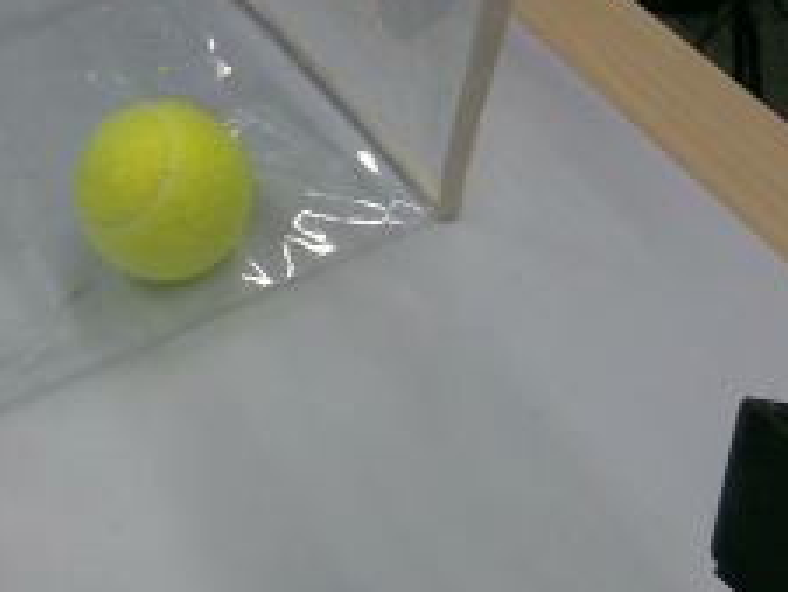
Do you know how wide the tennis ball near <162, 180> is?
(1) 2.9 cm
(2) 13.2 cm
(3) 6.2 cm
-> 3
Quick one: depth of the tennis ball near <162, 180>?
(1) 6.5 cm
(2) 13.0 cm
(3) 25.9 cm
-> 3
